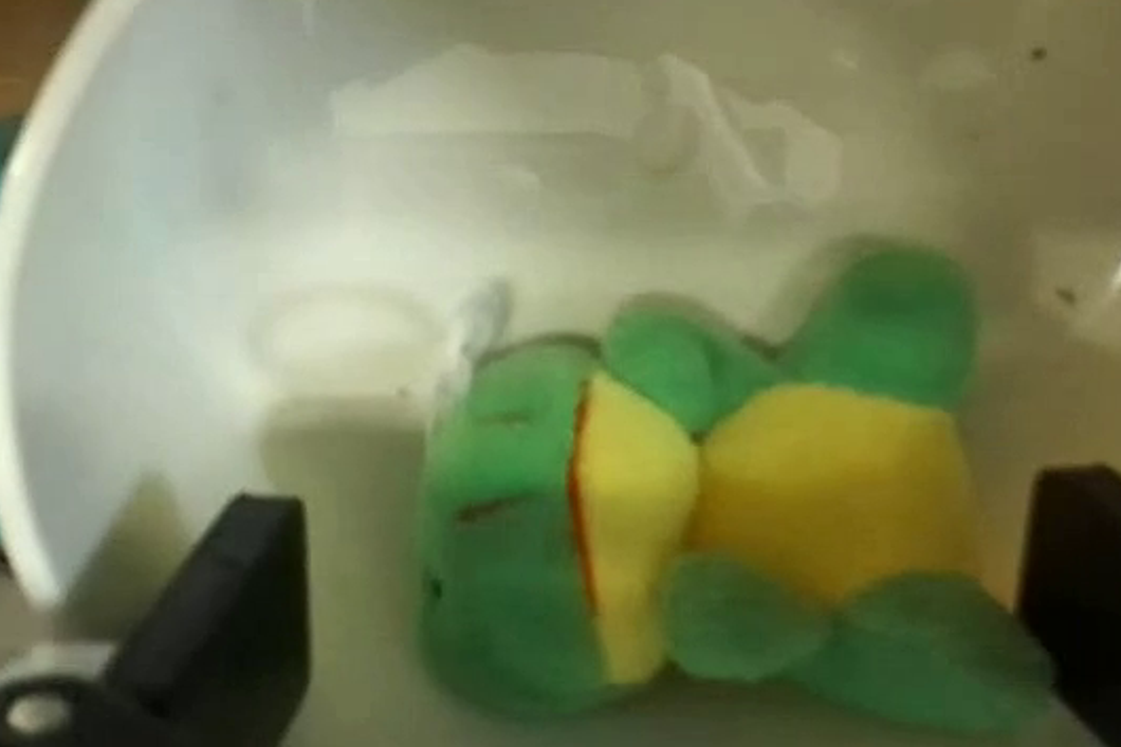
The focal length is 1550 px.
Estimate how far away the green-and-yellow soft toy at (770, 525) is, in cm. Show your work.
Actual size ≈ 5.7 cm
Edges: (426, 598), (970, 483)
Size in pixels = sqrt((970 - 426)^2 + (598 - 483)^2) = 556 px
Distance = focal length * actual size / size in pixels = 1550 * 5.7 / 556 = 15.9 cm
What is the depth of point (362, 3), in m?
0.155
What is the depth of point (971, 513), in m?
0.161
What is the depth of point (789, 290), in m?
0.172
